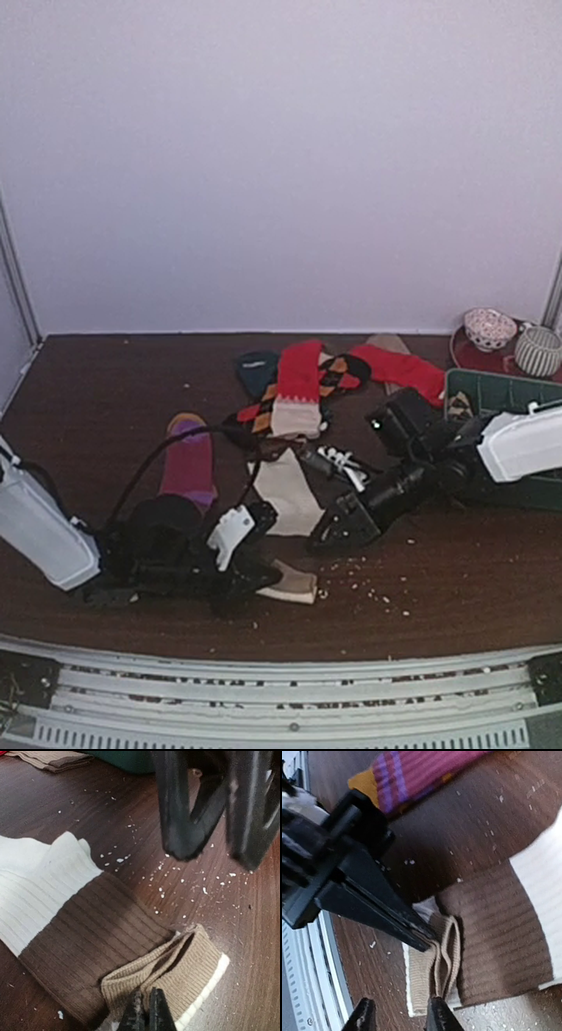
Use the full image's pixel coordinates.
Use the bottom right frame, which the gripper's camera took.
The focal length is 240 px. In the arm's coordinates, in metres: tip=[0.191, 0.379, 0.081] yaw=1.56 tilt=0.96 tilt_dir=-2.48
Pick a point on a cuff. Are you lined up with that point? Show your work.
Cuff: at (440, 962)
Going straight down, the gripper lands at: (475, 983)
Gap right in the picture ≈ -0.019 m
Gap up in the picture ≈ 0.016 m
Picture right, in the arm's axes = (cos(yaw), sin(yaw)) = (cos(1.56), sin(1.56)) = (0.011, 1.000)
Picture up, in the arm's axes = (-sin(yaw), cos(yaw)) = (-1.000, 0.011)
Move = gap right · picture right + gap up · picture up = -0.019 · (0.011, 1.000) + 0.016 · (-1.000, 0.011) = (-0.016, -0.019) m
Goal = tip + move = (0.191, 0.379) + (-0.016, -0.019) = (0.175, 0.360) m
Length of the move = √((-0.016)² + (-0.019)²) = 0.025 m
Lined up (within 0.02 m)? 0.025 ≥ 0.02, so no
